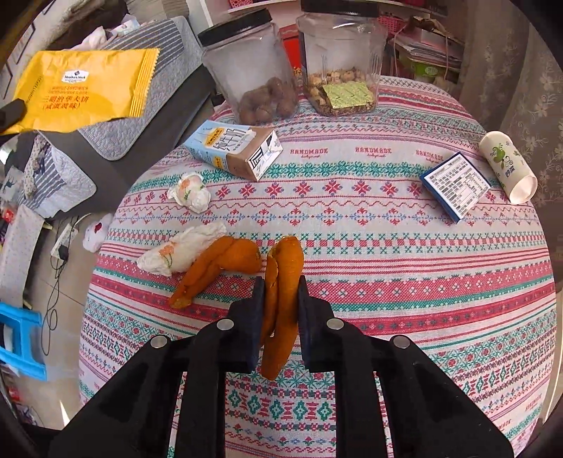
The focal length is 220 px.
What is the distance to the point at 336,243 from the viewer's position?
0.579ft

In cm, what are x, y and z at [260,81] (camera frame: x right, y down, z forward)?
(-2.6, -17.8, 21.6)

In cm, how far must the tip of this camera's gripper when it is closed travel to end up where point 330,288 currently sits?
4.9

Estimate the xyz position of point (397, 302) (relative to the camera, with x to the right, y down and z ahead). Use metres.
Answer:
(0.089, 0.056, 0.144)

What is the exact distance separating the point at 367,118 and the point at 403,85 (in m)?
0.16

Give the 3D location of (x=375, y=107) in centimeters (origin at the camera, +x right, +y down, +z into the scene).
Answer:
(13.5, -17.6, 25.5)

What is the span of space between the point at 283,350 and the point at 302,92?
0.33m

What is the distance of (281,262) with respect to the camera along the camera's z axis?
0.12 m

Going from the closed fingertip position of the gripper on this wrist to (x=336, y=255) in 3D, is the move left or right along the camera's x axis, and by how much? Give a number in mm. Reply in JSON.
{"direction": "right", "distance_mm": 43}

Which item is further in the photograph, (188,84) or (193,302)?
(188,84)

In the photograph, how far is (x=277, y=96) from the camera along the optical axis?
0.780ft

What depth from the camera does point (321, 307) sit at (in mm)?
90

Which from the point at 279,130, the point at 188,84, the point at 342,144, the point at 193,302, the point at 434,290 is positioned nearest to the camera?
the point at 434,290

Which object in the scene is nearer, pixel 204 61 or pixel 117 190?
pixel 204 61

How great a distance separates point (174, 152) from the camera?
0.32 meters

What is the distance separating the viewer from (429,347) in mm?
119

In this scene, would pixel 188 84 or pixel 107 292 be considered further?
pixel 188 84

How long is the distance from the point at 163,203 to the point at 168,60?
70.6 centimetres

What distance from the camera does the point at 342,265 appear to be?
0.548 ft

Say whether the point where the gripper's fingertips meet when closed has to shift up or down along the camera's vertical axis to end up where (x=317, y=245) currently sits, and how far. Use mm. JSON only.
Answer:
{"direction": "up", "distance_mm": 23}

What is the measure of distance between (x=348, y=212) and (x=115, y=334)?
271mm

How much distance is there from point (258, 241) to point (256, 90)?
18.6cm

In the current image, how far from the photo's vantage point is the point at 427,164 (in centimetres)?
19.2

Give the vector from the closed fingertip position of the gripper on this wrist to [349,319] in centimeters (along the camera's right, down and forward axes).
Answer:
(4.9, 3.0, 1.7)

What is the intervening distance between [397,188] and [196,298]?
0.21m

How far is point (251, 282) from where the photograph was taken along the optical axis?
17.5 cm

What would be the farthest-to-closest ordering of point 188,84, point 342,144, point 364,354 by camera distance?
point 188,84 → point 342,144 → point 364,354
